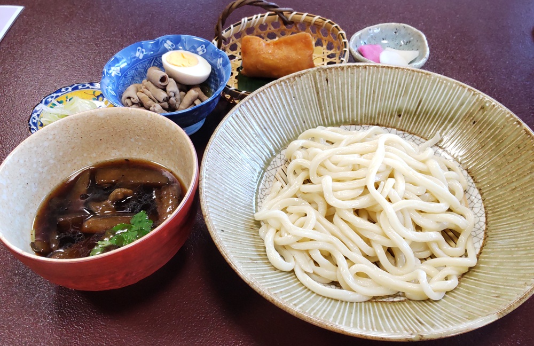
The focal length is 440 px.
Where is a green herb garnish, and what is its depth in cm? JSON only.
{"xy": [124, 233], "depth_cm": 29.4}
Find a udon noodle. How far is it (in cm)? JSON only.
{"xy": [369, 216], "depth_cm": 35.2}
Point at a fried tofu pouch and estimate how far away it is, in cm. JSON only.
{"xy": [276, 55], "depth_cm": 45.4}
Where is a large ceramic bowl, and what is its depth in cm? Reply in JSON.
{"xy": [150, 57], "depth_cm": 43.7}
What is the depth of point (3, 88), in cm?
47.9
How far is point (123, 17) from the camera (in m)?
0.586
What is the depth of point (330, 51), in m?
0.501
